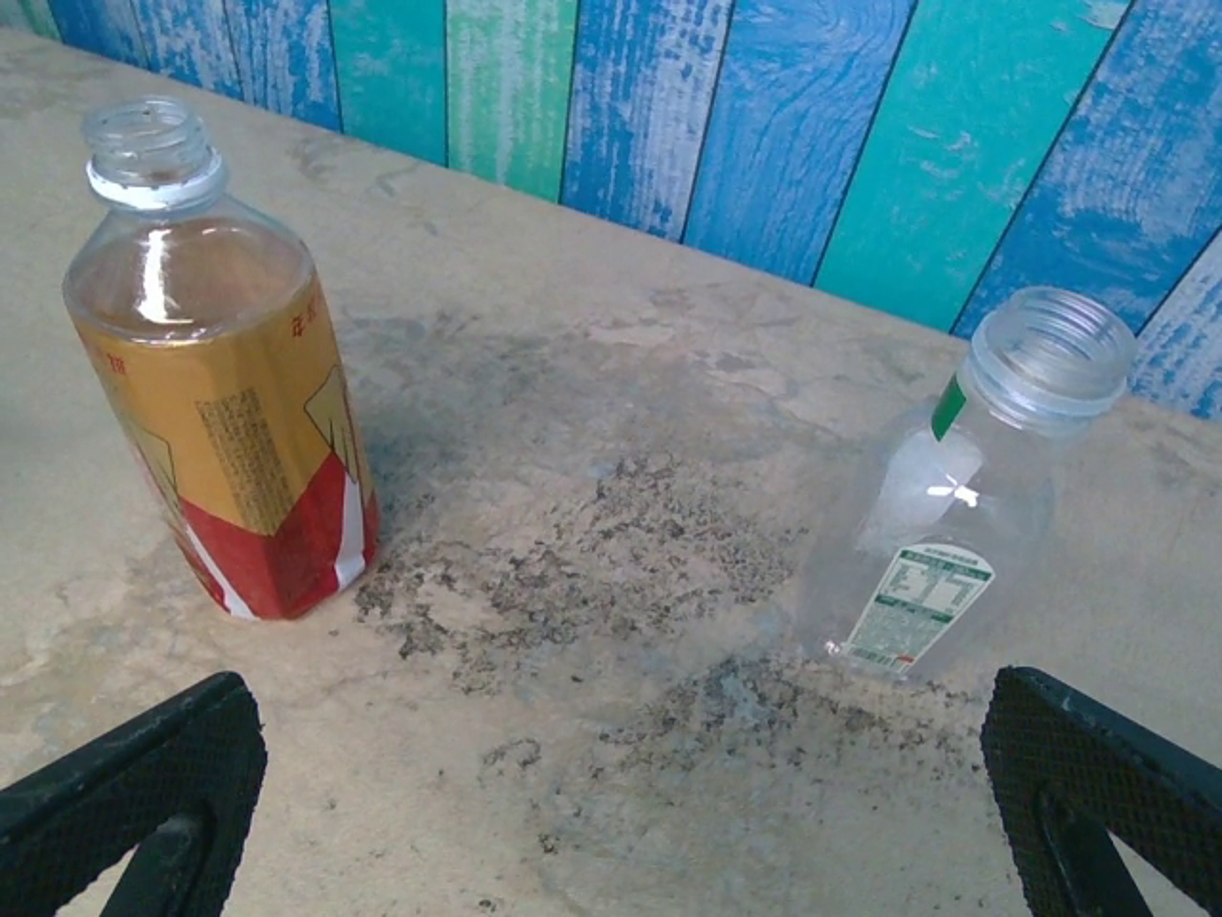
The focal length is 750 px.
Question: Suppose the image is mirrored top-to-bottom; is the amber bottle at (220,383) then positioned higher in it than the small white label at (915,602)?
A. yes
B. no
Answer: B

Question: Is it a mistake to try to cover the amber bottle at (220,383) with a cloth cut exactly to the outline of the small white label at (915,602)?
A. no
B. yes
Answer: B

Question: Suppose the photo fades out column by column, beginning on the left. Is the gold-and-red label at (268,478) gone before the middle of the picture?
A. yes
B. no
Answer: A

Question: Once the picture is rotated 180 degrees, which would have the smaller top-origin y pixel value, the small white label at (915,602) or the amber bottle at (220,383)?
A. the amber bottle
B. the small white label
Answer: B

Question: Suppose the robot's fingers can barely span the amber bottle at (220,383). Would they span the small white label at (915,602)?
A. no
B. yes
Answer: B

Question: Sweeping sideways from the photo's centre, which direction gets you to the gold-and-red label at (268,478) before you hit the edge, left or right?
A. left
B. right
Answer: A

